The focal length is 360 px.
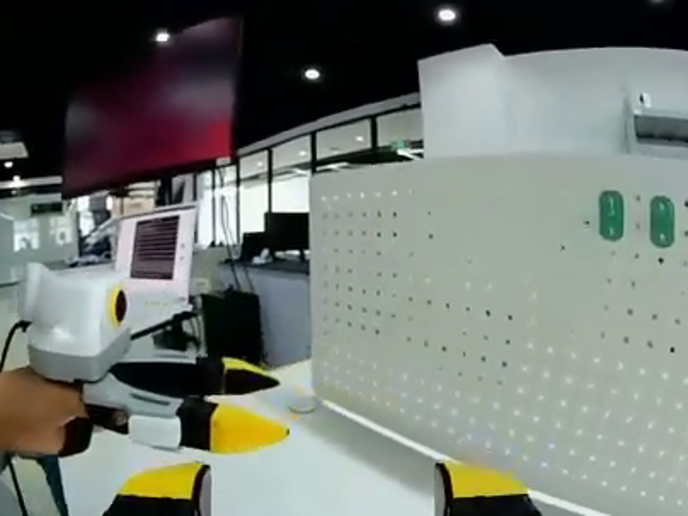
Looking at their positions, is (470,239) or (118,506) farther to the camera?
(470,239)

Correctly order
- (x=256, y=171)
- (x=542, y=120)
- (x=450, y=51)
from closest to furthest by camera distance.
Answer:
1. (x=542, y=120)
2. (x=450, y=51)
3. (x=256, y=171)

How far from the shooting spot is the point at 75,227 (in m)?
4.42

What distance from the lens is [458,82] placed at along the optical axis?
2603mm

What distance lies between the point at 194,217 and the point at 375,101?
375.8 centimetres

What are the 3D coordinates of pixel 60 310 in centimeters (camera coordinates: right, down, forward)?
(-17.1, 2.7, 16.7)

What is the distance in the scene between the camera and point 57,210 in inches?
166.66

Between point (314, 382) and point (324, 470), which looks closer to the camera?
point (324, 470)

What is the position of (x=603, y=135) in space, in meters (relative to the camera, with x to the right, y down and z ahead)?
(1.860, -0.935, 1.985)

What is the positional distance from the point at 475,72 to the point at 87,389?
3.08 meters

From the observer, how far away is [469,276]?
37.8 centimetres

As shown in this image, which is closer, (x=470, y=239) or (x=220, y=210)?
(x=470, y=239)

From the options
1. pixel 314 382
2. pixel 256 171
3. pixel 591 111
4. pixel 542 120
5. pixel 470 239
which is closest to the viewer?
pixel 470 239

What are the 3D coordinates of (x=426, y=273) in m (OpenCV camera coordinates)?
(0.097, 0.017, 0.418)

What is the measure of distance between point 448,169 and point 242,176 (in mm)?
5920

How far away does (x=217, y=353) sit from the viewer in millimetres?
2676

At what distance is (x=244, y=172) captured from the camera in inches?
229.71

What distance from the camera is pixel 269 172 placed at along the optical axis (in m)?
5.45

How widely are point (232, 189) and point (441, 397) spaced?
19.292 ft

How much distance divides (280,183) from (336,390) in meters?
5.06

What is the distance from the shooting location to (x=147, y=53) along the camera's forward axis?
67.1cm

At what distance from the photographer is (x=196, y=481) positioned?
0.08m

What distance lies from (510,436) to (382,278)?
255 mm
